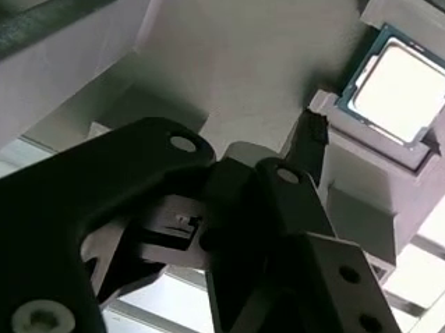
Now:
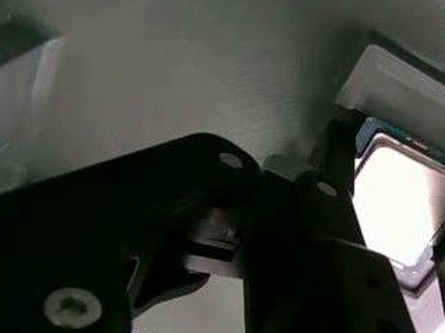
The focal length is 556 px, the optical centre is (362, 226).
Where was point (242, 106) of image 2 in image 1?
[292, 26]
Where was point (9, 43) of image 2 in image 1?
out of view
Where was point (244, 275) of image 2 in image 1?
on the gripper
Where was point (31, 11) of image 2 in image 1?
out of view
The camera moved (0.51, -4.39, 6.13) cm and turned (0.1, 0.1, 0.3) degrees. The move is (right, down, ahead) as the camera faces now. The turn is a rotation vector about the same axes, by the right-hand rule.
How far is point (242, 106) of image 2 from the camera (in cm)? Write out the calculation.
Same point in image 1: (292, 26)
Lens distortion: small
Without the rotation = (292, 26) rotated by (-0.1, -0.1, -0.3) degrees = (290, 27)
Parallax in y = 27 − 106 = -79 px
Pixels from centre = 27 − 226 = -199 px
Depth = (focal length × move down − pixels from centre × move ahead) / parallax = (556 × (-4.39) − (-199) × 6.13) / (-79) = (-2440.84 − (-1219.87)) / (-79) = -1220.97 / (-79) = 15.5 cm
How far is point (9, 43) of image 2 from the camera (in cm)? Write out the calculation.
Same point in image 1: out of view, so can't triangulate
Depth by eye ≈ 13.1 cm
